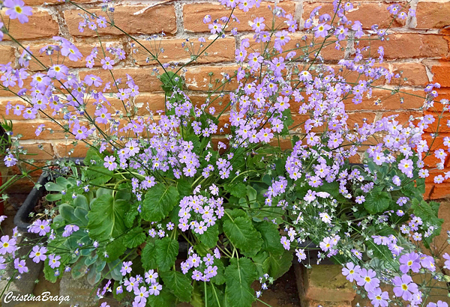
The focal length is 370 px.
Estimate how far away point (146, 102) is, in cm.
81.8
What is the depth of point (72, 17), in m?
0.722
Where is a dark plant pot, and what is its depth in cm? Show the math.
Position in the image: (35, 198)
Edges: (16, 225), (68, 158)
Size in pixels = √((68 - 16)² + (225 - 158)²) = 85 px
True size ≈ 18.0 cm
Distance from the camera = focal length × true size / size in pixels = 370 × 18.0 / 85 = 78.4 cm
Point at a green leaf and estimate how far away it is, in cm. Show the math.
Position in the image: (107, 217)
Edges: (97, 240), (115, 199)
Size in pixels = √((115 - 97)² + (240 - 199)²) = 45 px
True size ≈ 7.9 cm
Distance from the camera = focal length × true size / size in pixels = 370 × 7.9 / 45 = 65.0 cm
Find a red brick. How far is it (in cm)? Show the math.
Position in the image: (128, 20)
Edges: (67, 23), (175, 19)
Size in pixels = √((175 - 67)² + (23 - 19)²) = 108 px
True size ≈ 21.0 cm
Distance from the camera = focal length × true size / size in pixels = 370 × 21.0 / 108 = 71.9 cm
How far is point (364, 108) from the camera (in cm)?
83.6
